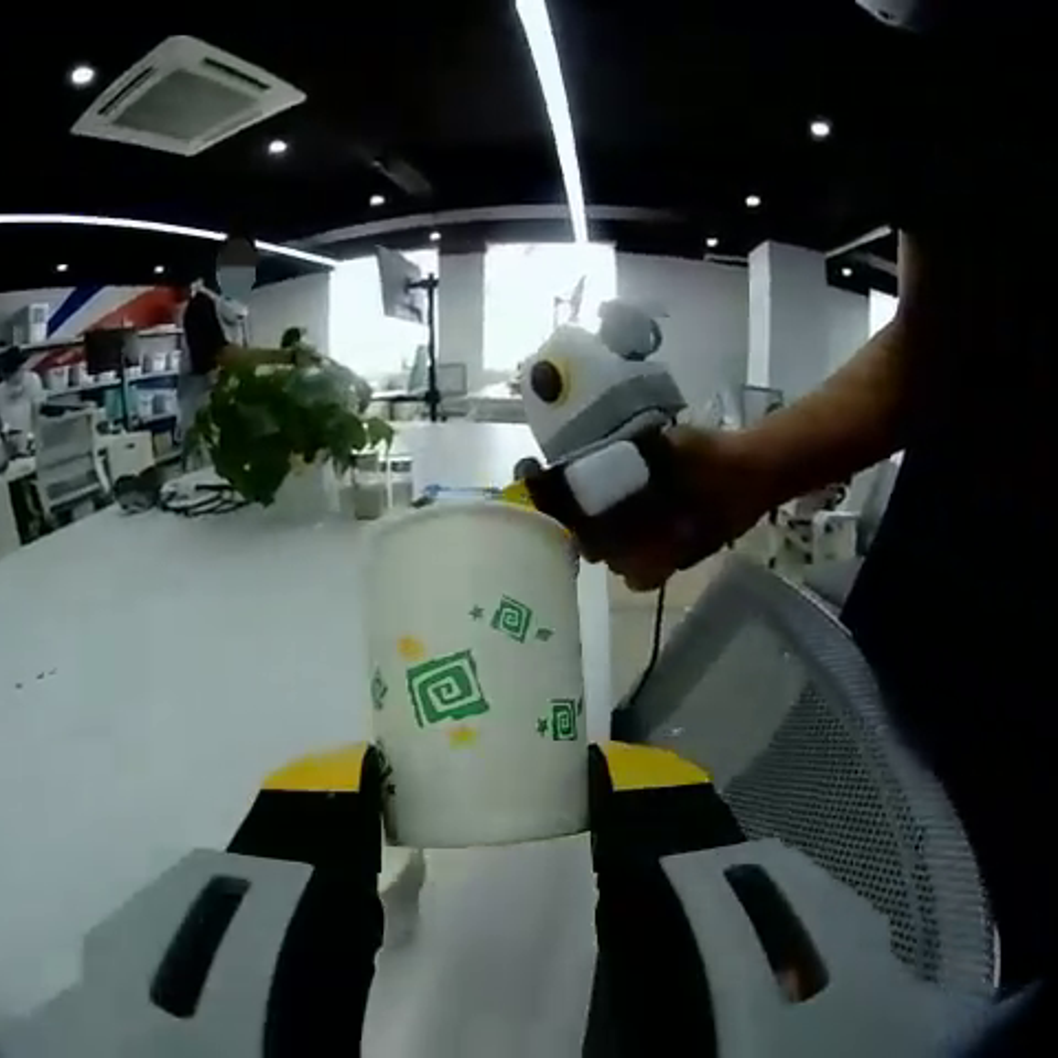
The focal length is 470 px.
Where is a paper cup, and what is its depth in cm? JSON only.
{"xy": [474, 616], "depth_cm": 10.2}
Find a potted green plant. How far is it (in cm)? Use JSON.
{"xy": [274, 424], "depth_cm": 70.9}
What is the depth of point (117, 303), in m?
4.017
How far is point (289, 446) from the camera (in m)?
0.758
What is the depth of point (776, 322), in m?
3.820
